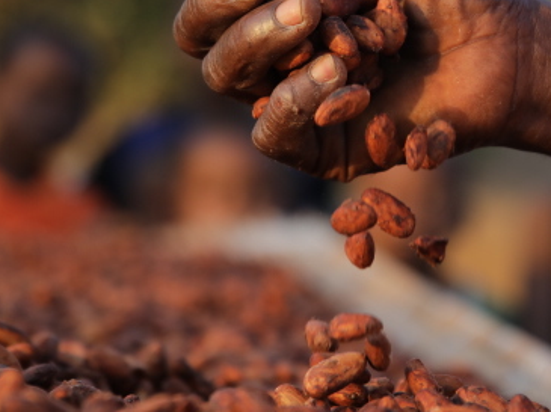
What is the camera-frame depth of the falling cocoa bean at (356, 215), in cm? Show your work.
Opposite edges: (330, 218), (377, 218)
Actual size parallel to the image plane ≈ 2.0 cm
Size in pixels = 377 - 330 = 47 px
Focal length ≈ 2360 px
Distance from the camera = focal length × actual size / size in pixels = 2360 × 2.0 / 47 = 100.4 cm
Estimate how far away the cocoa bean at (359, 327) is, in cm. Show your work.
Opposite edges: (328, 327), (383, 327)
Actual size parallel to the image plane ≈ 2.3 cm
Size in pixels = 383 - 328 = 55 px
Distance from the camera = focal length × actual size / size in pixels = 2360 × 2.3 / 55 = 98.7 cm
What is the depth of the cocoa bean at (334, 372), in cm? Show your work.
Opposite edges: (304, 389), (365, 356)
Actual size parallel to the image plane ≈ 2.9 cm
Size in pixels = √((365 - 304)² + (389 - 356)²) = 69 px
Distance from the camera = focal length × actual size / size in pixels = 2360 × 2.9 / 69 = 99.2 cm
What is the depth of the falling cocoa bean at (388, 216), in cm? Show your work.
Opposite edges: (363, 192), (413, 232)
Actual size parallel to the image plane ≈ 2.8 cm
Size in pixels = √((413 - 363)² + (232 - 192)²) = 64 px
Distance from the camera = focal length × actual size / size in pixels = 2360 × 2.8 / 64 = 103.2 cm
